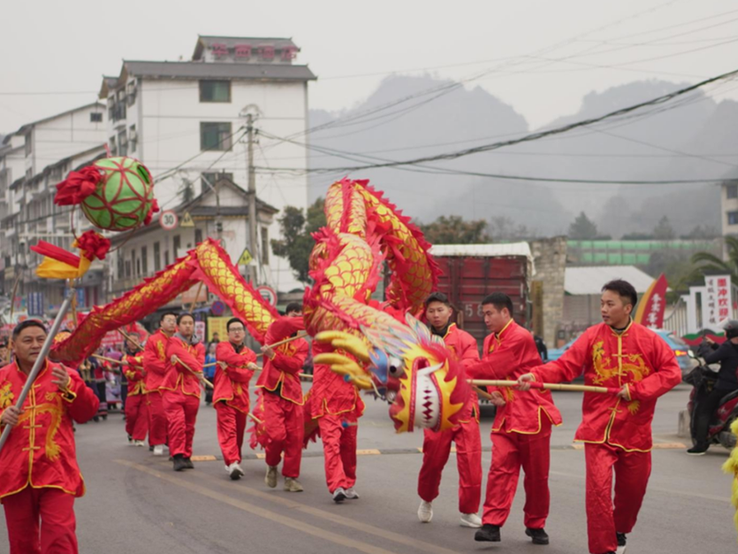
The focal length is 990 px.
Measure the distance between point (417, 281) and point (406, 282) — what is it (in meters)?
0.10

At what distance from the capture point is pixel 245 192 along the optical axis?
44.5 metres

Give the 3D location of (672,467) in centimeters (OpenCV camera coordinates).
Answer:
(342, 215, 1109)

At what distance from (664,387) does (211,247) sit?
5.95 meters

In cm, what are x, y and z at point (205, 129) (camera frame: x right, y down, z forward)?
(-914, -823, 5535)

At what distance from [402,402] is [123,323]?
7.22m

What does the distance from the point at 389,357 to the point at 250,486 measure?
5418 millimetres

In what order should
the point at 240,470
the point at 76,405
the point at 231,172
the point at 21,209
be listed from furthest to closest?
the point at 21,209 → the point at 231,172 → the point at 240,470 → the point at 76,405

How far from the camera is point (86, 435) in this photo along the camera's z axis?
16.4m

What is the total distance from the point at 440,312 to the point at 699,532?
261cm

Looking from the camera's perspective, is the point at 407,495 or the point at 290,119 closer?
the point at 407,495

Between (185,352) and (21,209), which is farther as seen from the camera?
(21,209)

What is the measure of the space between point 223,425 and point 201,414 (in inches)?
376

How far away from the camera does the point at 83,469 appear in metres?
11.7

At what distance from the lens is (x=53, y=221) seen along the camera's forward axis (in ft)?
225

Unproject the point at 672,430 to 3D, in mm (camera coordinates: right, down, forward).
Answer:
(4630, 2342, 15015)

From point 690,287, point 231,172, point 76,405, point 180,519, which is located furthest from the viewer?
point 231,172

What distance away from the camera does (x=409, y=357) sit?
501 centimetres

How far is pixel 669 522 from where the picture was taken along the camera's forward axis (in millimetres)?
7815

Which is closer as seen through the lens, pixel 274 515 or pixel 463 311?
pixel 274 515

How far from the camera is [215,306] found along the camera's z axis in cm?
2509

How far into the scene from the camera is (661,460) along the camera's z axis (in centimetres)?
1170

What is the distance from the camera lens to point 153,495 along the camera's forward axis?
378 inches
